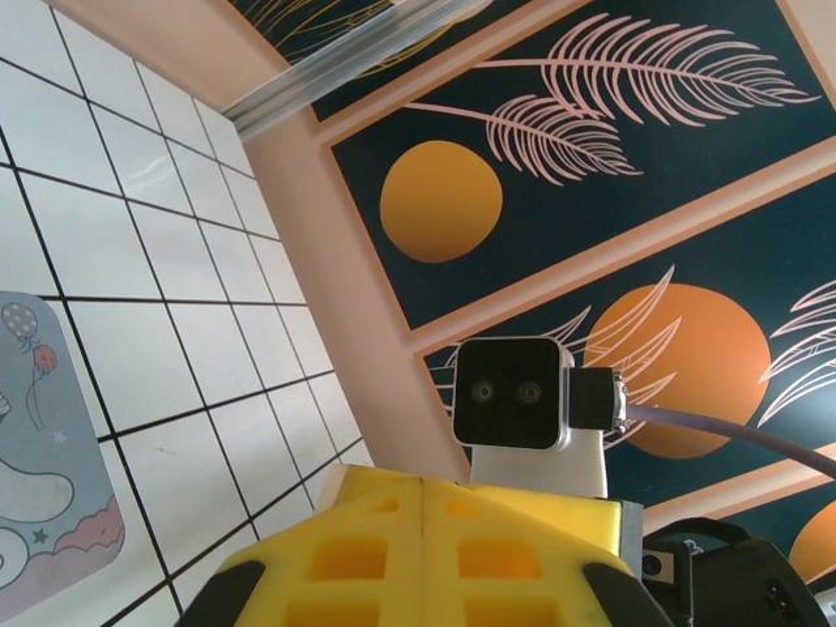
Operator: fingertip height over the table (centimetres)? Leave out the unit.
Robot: 24.9
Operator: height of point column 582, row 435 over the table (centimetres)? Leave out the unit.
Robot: 27.8
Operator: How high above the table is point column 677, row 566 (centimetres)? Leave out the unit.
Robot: 28.9
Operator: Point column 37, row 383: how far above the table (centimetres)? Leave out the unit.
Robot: 7.6
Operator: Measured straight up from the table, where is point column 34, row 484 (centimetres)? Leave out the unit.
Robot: 7.5
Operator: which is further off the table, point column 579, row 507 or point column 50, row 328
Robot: point column 579, row 507
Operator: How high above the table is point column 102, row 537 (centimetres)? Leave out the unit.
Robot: 7.5
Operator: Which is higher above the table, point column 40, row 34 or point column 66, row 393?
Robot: point column 66, row 393
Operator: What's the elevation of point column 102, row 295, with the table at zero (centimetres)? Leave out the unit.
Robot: 0.0
